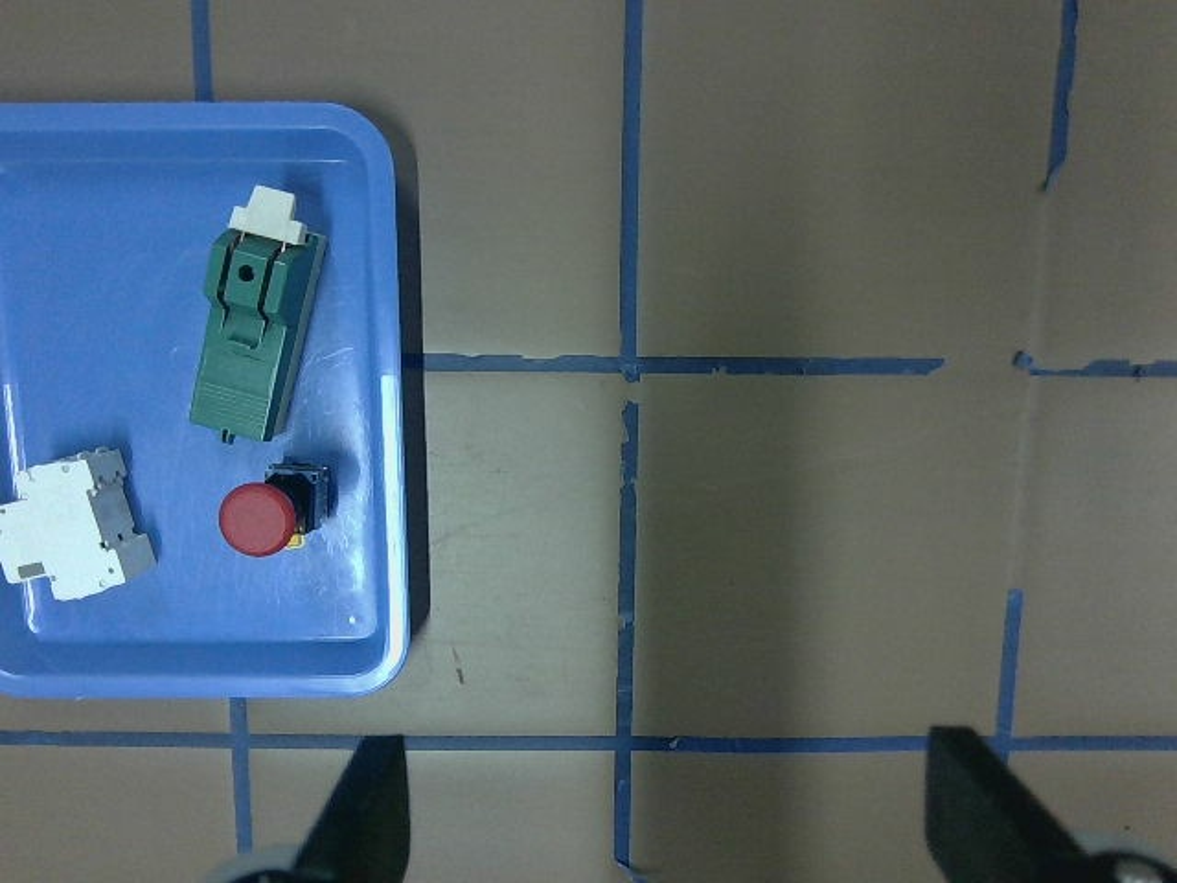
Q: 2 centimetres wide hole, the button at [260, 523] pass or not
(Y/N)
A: N
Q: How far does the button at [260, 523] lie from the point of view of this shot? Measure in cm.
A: About 43 centimetres from the camera.
